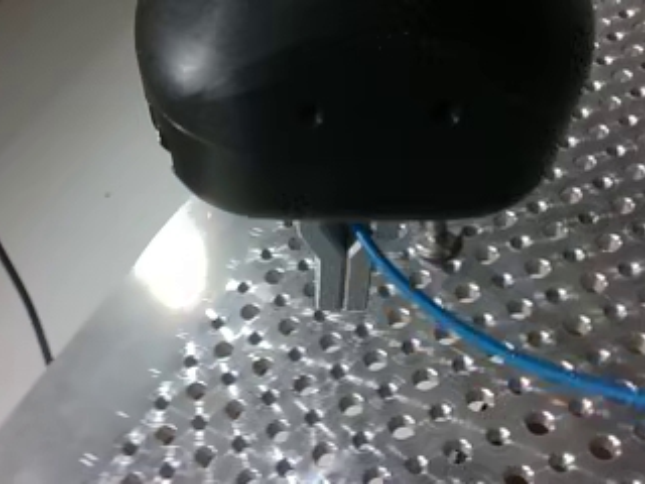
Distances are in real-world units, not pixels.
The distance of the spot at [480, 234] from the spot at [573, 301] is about 4.6 cm.
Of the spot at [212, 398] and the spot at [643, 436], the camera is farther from the spot at [212, 398].
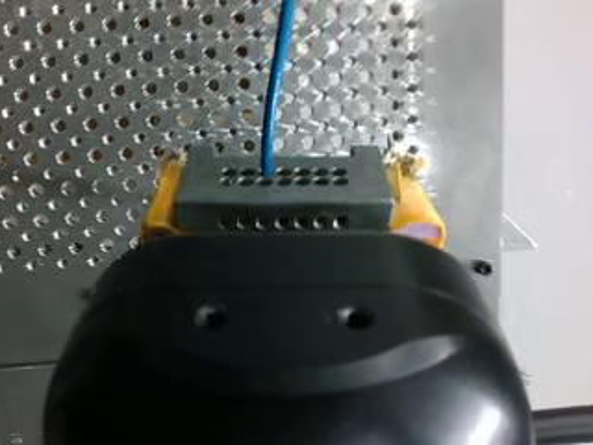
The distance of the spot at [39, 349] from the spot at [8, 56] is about 19.4 cm.
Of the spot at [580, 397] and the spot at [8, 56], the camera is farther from the spot at [580, 397].
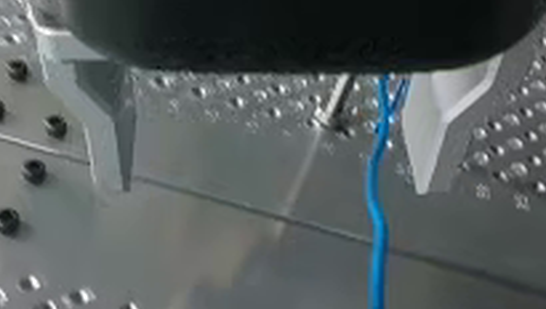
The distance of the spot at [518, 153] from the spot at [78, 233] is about 24.1 cm.
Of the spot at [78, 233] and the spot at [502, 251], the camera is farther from the spot at [502, 251].
